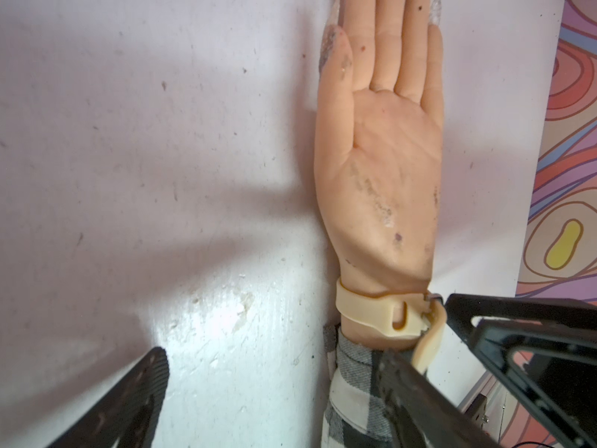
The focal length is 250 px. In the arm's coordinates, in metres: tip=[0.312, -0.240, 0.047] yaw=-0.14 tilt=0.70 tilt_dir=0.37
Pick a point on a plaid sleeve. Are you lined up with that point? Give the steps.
Plaid sleeve: at (356, 425)
Where the gripper would land, going straight down: (228, 323)
Gap right in the picture ≈ 0.060 m
Gap up in the picture ≈ -0.063 m
Picture right, in the arm's axes = (cos(yaw), sin(yaw)) = (cos(-0.14), sin(-0.14)) = (0.990, -0.140)
Picture up, in the arm's axes = (-sin(yaw), cos(yaw)) = (0.140, 0.990)
Move = gap right * picture right + gap up * picture up = 0.060 * (0.990, -0.140) + (-0.063) * (0.140, 0.990) = (0.051, -0.071) m
New position = tip + move = (0.312, -0.240) + (0.051, -0.071) = (0.363, -0.311) m
Length of the move = sqrt(0.051^2 + (-0.071)^2) = 0.087 m
Lined up (within 0.02 m)? 0.087 >= 0.02, so no
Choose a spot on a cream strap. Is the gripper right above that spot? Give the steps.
Cream strap: at (424, 318)
Where the gripper would land, going straight down: (228, 323)
Gap right in the picture ≈ 0.088 m
Gap up in the picture ≈ -0.004 m
Picture right, in the arm's axes = (cos(yaw), sin(yaw)) = (cos(-0.14), sin(-0.14)) = (0.990, -0.140)
Picture up, in the arm's axes = (-sin(yaw), cos(yaw)) = (0.140, 0.990)
Move = gap right * picture right + gap up * picture up = 0.088 * (0.990, -0.140) + (-0.004) * (0.140, 0.990) = (0.087, -0.016) m
New position = tip + move = (0.312, -0.240) + (0.087, -0.016) = (0.399, -0.256) m
Length of the move = sqrt(0.087^2 + (-0.016)^2) = 0.088 m
Lined up (within 0.02 m)? 0.088 >= 0.02, so no
